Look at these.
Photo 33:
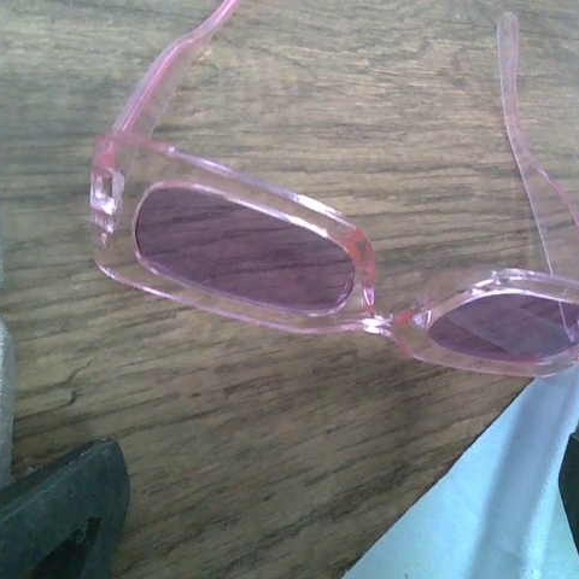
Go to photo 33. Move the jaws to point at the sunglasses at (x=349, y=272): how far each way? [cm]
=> 0.2 to the right; 1.6 up
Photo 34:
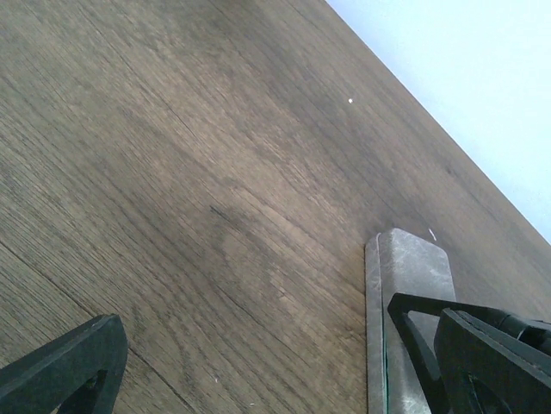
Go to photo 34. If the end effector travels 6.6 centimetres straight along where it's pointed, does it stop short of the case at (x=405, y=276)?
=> Yes
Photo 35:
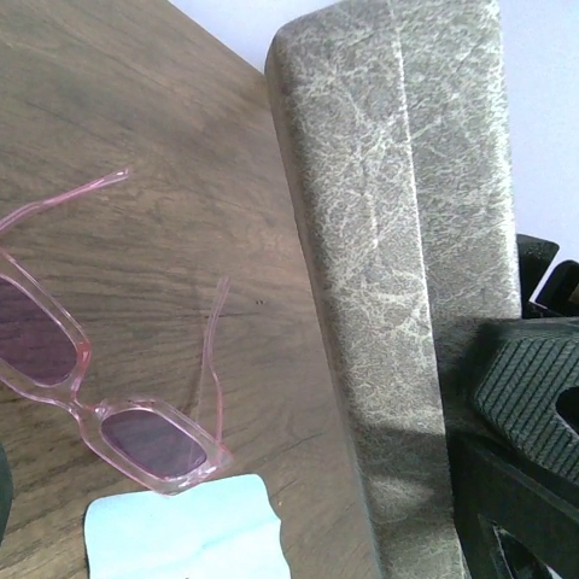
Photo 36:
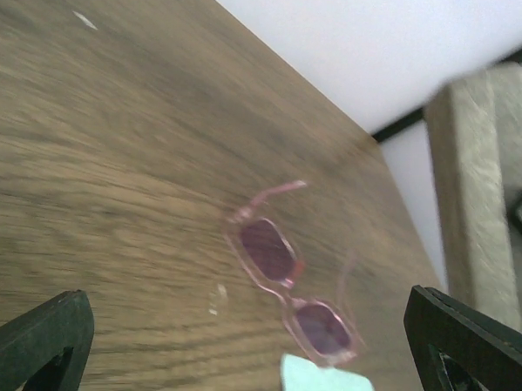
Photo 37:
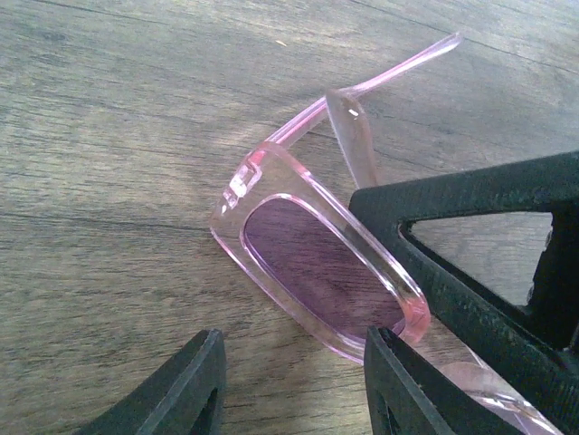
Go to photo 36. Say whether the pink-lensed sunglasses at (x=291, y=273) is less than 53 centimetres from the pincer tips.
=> Yes
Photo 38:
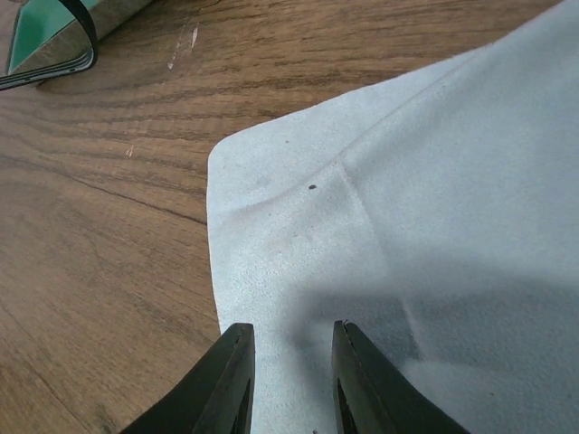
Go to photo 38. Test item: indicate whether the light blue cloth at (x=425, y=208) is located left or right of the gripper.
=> right
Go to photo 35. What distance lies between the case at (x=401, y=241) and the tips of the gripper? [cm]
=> 5.5
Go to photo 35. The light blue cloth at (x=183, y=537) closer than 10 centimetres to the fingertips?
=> No
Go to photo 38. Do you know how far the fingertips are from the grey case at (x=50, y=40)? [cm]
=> 22.4
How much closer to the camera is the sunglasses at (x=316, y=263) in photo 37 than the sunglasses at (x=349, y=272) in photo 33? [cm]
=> 2.3
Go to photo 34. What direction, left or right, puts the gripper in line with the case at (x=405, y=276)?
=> right
